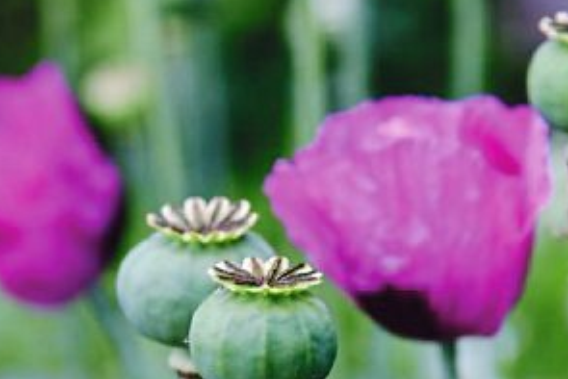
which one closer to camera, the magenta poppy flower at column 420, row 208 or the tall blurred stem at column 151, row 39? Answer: magenta poppy flower
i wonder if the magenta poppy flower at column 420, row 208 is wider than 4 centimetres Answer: yes
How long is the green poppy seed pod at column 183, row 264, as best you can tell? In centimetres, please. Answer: 3.9
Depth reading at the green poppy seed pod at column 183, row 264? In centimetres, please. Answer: 67.2
